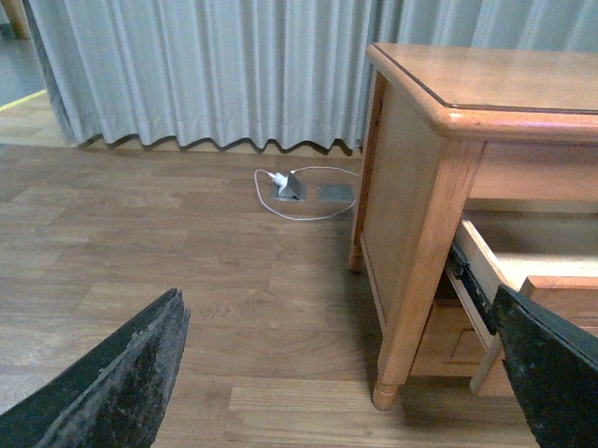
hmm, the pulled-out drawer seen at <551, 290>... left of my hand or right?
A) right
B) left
A
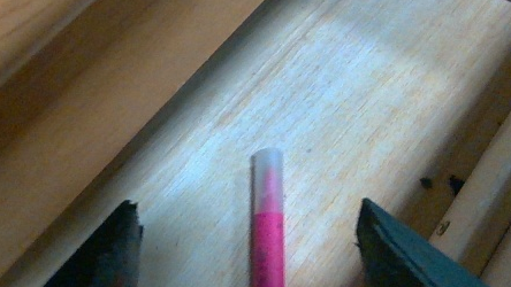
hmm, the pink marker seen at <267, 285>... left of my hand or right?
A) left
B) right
B
